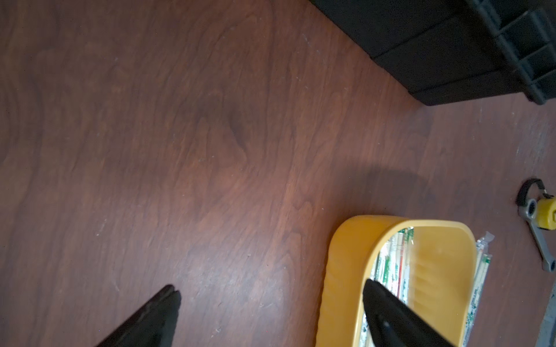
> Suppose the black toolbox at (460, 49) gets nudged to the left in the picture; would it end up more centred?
Yes
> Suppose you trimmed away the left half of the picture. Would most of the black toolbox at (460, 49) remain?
Yes
